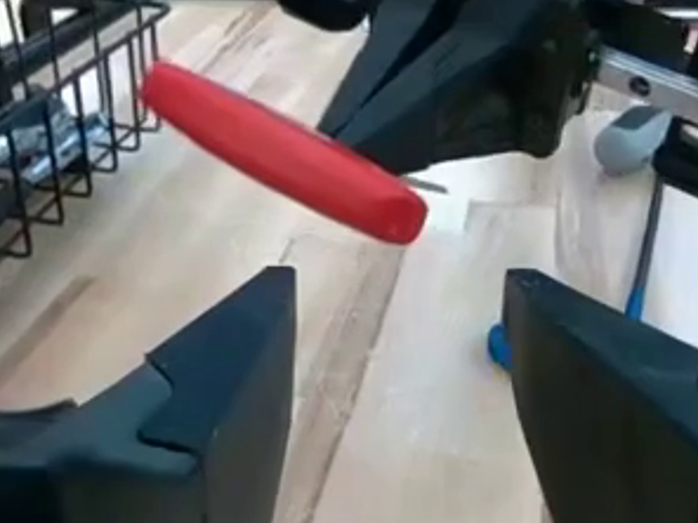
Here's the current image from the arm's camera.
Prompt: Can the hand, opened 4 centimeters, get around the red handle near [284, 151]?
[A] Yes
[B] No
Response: [A] Yes

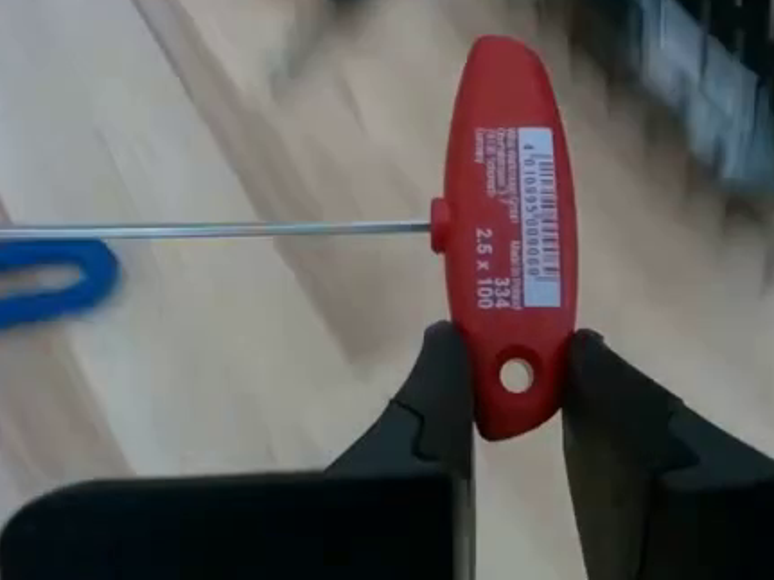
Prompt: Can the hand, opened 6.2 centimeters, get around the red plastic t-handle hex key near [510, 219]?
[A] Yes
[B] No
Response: [A] Yes

